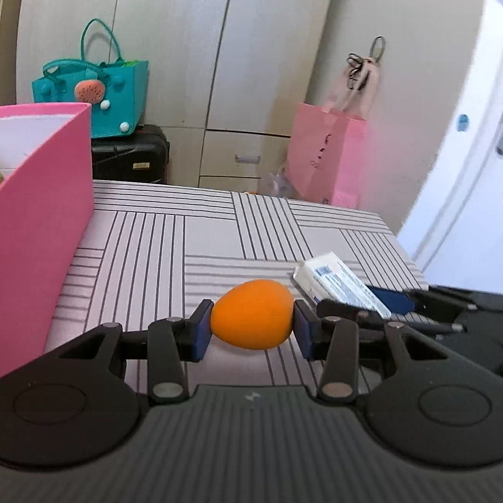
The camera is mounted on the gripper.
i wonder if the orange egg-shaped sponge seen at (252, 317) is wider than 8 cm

nope

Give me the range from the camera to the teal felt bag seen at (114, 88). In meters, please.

0.618

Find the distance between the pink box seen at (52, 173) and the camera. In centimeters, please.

15.3

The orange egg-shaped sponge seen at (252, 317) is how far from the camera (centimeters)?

13.4

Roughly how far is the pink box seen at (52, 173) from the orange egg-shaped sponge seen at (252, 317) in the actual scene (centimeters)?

15.3

